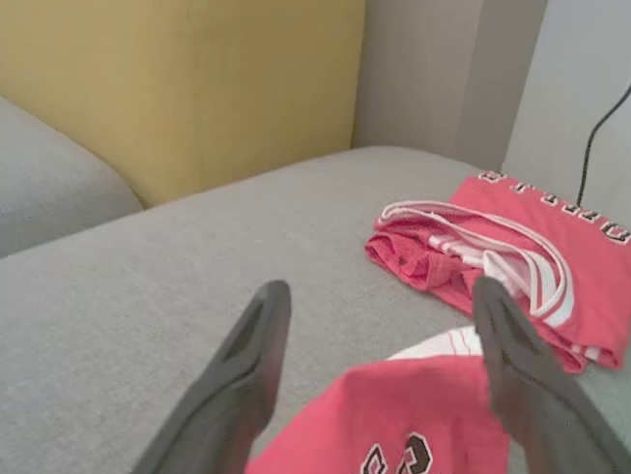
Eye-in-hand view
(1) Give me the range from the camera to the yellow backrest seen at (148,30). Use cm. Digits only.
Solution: 51.7
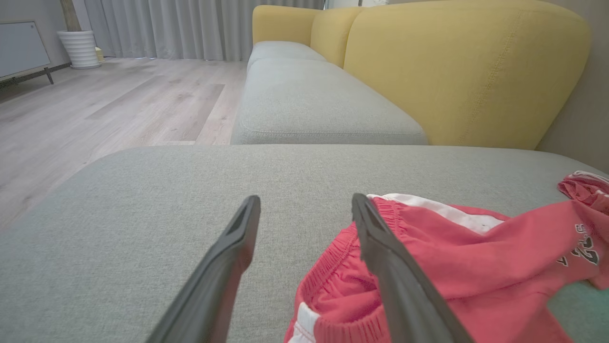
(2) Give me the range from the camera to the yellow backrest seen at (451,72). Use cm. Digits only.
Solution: 63.5
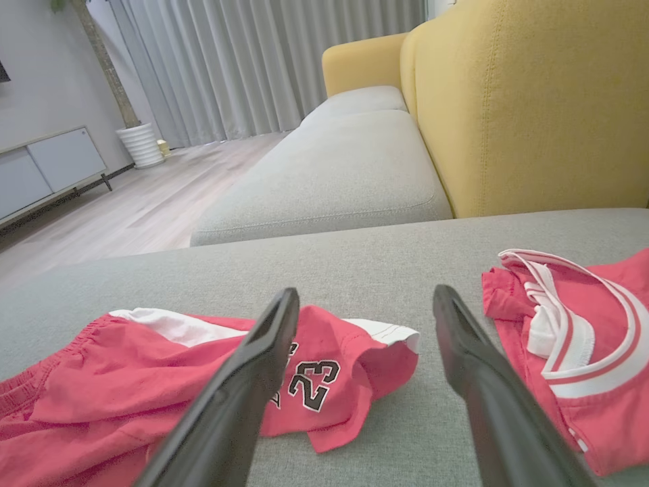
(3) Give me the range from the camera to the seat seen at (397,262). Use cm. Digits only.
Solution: 37.2
